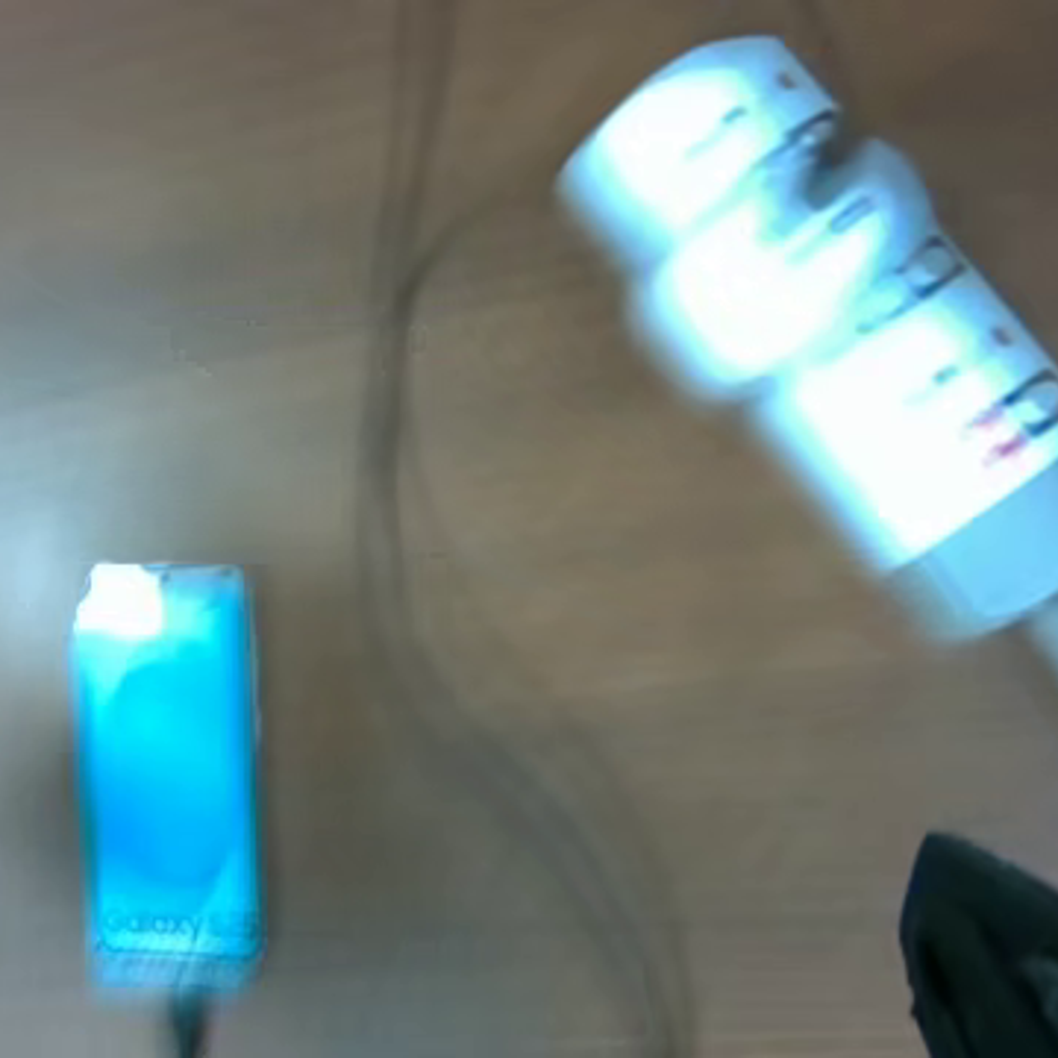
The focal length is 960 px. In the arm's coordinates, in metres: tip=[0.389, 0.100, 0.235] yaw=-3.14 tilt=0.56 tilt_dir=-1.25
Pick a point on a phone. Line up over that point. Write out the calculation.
Phone: at (166, 615)
Where the gripper would land: (582, 700)
Offset right in the picture: about -0.155 m
Offset up in the picture: about 0.028 m
Picture right, in the arm's axes = (cos(yaw), sin(yaw)) = (cos(-3.14), sin(-3.14)) = (-1.000, -0.002)
Picture up, in the arm's axes = (-sin(yaw), cos(yaw)) = (0.002, -1.000)
Move = offset right * picture right + offset up * picture up = -0.155 * (-1.000, -0.002) + 0.028 * (0.002, -1.000) = (0.155, -0.028) m
New position = tip + move = (0.389, 0.100) + (0.155, -0.028) = (0.544, 0.072) m
Distance to move = sqrt(0.155^2 + (-0.028)^2) = 0.158 m
Lined up before the move (within 0.02 m)? 0.158 >= 0.02, so no
